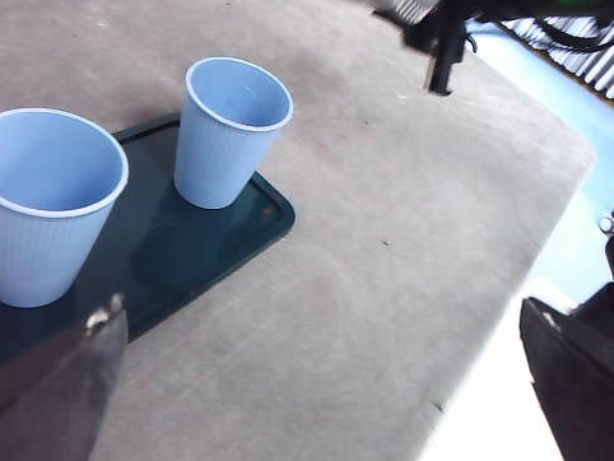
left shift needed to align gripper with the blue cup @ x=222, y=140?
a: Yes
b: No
a
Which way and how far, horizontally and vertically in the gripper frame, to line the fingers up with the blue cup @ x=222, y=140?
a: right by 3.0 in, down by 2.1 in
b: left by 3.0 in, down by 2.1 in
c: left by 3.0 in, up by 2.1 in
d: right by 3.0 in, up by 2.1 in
b
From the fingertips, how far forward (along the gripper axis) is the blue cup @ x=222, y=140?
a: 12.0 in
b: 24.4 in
a
